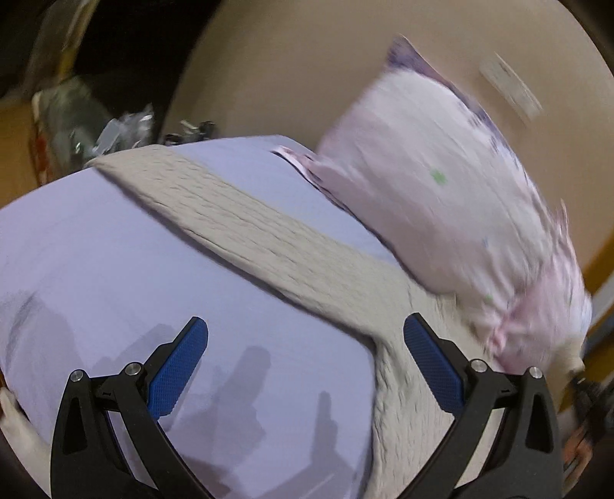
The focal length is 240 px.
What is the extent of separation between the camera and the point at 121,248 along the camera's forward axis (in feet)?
0.445

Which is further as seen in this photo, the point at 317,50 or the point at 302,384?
the point at 317,50

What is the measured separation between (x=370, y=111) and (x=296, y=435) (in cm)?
44.7

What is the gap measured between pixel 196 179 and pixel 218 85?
1.981 ft

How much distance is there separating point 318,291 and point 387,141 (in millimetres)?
285

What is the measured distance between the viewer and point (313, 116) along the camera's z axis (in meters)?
0.534

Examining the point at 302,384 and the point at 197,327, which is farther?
the point at 302,384

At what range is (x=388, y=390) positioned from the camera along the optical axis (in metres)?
0.180

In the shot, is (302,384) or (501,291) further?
(501,291)

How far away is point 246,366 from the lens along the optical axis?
13.9 centimetres

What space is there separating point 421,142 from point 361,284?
27.6 centimetres

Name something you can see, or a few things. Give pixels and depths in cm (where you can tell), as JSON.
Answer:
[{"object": "lavender bed sheet", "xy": [95, 261]}, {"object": "beige textured knit garment", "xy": [245, 218], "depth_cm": 22.4}, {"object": "beige wall", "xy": [292, 69], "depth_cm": 50.0}, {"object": "pink-white pillow", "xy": [433, 200], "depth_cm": 35.0}]

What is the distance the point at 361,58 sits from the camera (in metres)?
0.433

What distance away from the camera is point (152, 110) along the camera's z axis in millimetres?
485

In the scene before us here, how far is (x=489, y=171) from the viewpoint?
335 mm

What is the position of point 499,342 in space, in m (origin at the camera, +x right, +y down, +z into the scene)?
(0.459, 0.220, 0.396)

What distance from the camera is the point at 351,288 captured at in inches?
9.62

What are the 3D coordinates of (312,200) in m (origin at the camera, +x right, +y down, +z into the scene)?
(0.008, -0.072, 0.335)
